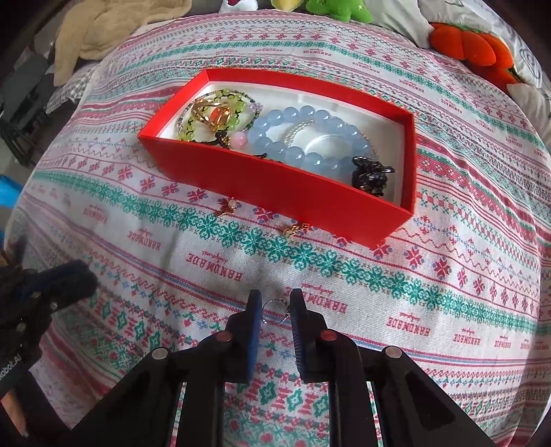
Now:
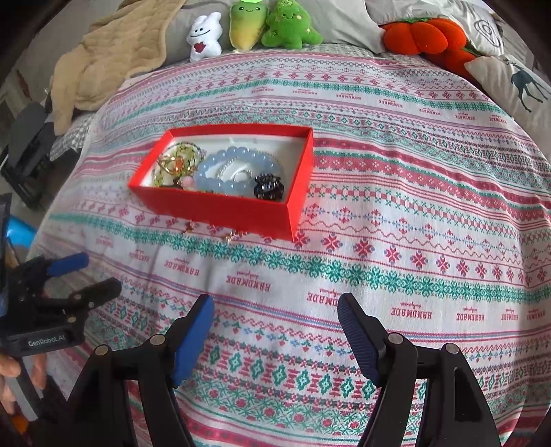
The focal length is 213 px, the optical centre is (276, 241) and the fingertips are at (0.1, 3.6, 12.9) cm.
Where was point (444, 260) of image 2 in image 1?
[494, 287]
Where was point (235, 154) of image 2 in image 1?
[312, 118]
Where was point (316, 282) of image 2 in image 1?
[398, 304]
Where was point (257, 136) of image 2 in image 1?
[337, 101]
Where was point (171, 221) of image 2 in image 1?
[196, 194]
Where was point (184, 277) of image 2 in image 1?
[218, 282]
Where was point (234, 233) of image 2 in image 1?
[295, 226]
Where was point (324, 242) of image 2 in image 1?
[408, 255]
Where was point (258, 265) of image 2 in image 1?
[333, 277]
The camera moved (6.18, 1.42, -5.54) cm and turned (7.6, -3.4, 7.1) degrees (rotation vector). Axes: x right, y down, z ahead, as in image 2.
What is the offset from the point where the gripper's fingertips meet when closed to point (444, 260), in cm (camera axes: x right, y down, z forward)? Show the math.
Same point in image 1: (494, 287)
Lens distortion: too large to triangulate
Depth ≈ 15.4 cm
Right of the camera ≈ 15.9 cm
Down from the camera ≈ 1.7 cm
Offset = (right, down, depth) - fingertips = (15.9, 1.7, 15.4) - (0.1, 3.6, 12.9) = (15.8, -1.9, 2.5) cm
Between the fingers? no
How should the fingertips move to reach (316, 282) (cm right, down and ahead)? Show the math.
Same point in image 1: (398, 304)
Lens distortion: too large to triangulate
Depth ≈ 16.5 cm
Right of the camera = (x - centre x) × depth / focal length = (316 - 276) × 16.5 / 213 = 3.1 cm
Down from the camera = (y - centre y) × depth / focal length = (282 - 241) × 16.5 / 213 = 3.2 cm
Offset = (right, down, depth) - fingertips = (3.1, 3.2, 16.5) - (0.1, 3.6, 12.9) = (3.0, -0.4, 3.6) cm
Between the fingers? no
